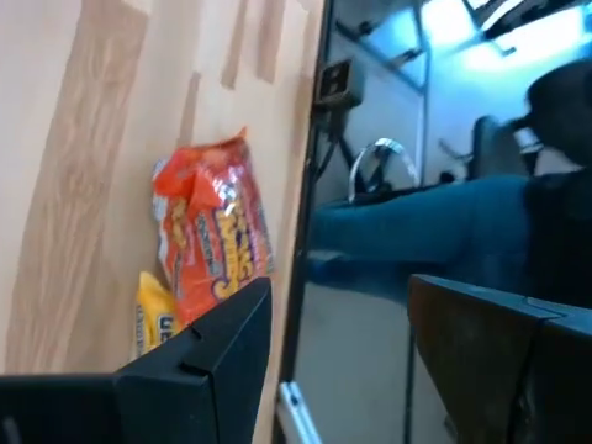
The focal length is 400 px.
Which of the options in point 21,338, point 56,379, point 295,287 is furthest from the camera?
point 295,287

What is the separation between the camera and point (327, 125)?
42.8 centimetres

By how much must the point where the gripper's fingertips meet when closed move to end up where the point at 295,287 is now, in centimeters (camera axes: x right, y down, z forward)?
(-1.2, 4.8, 30.7)

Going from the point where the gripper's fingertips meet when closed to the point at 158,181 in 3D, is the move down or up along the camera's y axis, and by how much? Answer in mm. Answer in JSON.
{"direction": "up", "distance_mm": 48}

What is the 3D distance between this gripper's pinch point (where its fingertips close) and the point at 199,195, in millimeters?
195

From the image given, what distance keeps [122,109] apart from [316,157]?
0.206 m

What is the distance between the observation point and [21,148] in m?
0.257

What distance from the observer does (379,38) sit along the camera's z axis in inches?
79.22

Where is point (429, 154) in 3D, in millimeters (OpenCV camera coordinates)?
(746, -374, 2217)

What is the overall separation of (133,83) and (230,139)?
3.69 inches

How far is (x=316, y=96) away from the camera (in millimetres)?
457

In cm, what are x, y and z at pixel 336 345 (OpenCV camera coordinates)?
(15.9, 49.1, 157.7)

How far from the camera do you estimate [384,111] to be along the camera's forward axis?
79.09 inches

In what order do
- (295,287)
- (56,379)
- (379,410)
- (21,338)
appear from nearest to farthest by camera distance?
(56,379) < (21,338) < (295,287) < (379,410)

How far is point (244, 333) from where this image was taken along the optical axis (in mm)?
73

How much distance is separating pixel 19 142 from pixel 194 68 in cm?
15.4

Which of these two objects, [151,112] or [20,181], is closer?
[20,181]

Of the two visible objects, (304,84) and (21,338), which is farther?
(304,84)

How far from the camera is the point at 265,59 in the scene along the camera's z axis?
0.411 metres

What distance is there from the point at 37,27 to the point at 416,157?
205.2 centimetres

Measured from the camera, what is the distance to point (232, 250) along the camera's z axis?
0.974ft

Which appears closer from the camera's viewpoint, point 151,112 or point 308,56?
point 151,112

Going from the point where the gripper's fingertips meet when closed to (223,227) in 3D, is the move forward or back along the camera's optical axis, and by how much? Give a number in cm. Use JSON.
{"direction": "forward", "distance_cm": 18.3}

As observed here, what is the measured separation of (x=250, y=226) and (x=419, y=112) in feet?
6.840

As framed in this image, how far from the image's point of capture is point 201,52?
35.7 cm

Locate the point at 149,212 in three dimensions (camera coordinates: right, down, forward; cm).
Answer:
(-11.4, -0.7, 31.3)
